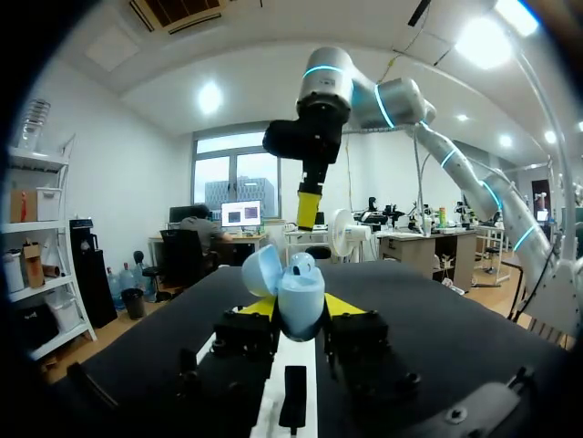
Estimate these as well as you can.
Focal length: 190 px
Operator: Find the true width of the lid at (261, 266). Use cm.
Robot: 2.3
